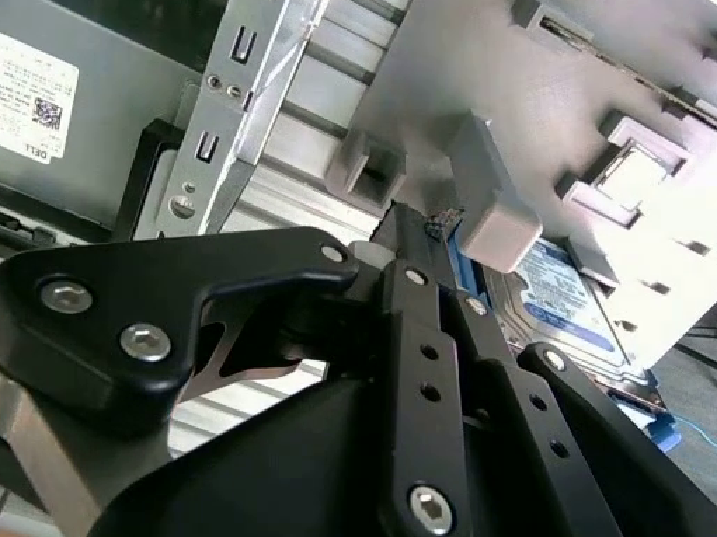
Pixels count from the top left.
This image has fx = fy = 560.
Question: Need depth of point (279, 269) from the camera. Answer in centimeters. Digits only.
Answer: 10.1

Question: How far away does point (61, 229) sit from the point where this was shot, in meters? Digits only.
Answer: 0.222

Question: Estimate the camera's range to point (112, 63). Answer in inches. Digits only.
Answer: 7.7

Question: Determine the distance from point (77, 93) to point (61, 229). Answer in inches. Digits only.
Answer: 2.2

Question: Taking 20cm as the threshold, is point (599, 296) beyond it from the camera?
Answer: Yes

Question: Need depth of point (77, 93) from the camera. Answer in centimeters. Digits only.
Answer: 20.2

